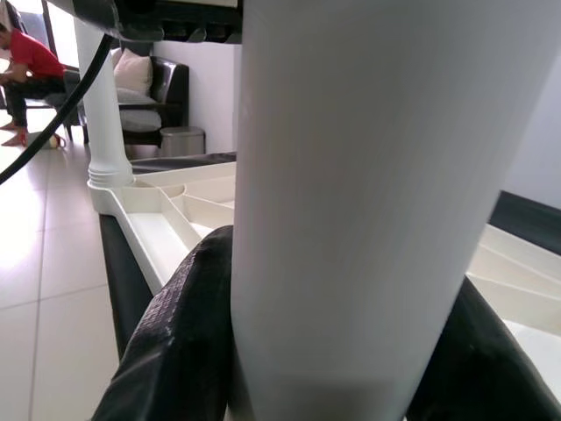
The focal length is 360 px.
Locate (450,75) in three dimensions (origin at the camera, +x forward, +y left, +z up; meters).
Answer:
(0.044, -0.022, 0.016)

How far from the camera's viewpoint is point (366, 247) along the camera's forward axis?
0.053 m

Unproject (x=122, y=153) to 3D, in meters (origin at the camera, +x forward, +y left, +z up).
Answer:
(0.447, 0.198, 0.065)

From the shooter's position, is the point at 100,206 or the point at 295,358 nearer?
the point at 295,358

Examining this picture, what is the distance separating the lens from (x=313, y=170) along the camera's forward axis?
0.052 m

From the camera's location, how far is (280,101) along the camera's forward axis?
5.1cm

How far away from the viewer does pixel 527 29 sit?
0.142ft

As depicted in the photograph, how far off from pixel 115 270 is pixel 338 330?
328mm

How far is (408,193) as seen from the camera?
50mm

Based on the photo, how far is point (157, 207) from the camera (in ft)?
1.509

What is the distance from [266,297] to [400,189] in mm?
26

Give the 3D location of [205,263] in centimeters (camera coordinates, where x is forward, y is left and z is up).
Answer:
(6.8, 1.4, -1.1)

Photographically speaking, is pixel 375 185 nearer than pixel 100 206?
Yes

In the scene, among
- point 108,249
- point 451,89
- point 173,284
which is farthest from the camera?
point 108,249

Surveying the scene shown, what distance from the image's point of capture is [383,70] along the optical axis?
0.044 meters

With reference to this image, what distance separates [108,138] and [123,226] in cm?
11.5

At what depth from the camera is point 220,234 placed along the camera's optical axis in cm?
8.0

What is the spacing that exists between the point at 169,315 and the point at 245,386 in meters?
0.018

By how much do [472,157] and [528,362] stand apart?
0.036 meters

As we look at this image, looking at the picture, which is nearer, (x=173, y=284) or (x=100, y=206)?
(x=173, y=284)

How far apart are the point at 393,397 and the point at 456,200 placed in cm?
3.4

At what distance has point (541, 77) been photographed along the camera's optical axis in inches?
1.87

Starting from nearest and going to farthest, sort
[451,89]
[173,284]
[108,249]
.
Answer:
1. [451,89]
2. [173,284]
3. [108,249]
